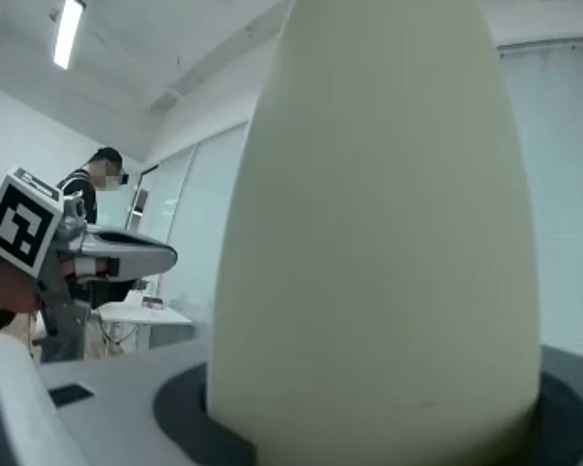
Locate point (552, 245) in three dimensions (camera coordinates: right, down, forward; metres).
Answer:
(0.850, 0.077, 0.564)

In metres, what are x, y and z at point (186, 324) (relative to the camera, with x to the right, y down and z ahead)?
(-0.718, 0.614, 1.732)

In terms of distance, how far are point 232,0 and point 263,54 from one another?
0.573 m

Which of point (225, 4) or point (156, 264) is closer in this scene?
point (156, 264)

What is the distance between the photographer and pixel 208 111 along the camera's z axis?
8.078 ft

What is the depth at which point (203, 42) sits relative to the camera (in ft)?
7.370

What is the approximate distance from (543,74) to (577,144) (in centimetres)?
40.5

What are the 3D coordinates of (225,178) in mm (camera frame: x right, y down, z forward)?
(-496, -389, 1887)

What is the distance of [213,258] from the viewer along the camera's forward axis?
1.742m

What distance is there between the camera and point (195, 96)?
2914 millimetres

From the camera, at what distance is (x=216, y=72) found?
2714 mm

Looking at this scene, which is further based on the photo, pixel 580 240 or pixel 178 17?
pixel 178 17

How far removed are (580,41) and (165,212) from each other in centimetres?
327.8

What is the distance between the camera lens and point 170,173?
103.57 inches

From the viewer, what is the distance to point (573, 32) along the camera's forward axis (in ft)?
1.555

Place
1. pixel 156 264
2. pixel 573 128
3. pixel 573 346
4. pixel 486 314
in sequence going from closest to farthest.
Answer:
1. pixel 486 314
2. pixel 156 264
3. pixel 573 346
4. pixel 573 128

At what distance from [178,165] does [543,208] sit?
287.0 cm

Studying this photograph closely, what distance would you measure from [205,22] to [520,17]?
2612mm

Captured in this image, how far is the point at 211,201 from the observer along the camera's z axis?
1.922 metres

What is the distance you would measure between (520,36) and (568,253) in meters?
1.108

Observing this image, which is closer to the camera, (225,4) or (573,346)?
(573,346)

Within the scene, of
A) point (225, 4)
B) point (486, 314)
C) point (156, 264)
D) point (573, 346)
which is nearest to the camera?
point (486, 314)

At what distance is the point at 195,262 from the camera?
1.881m
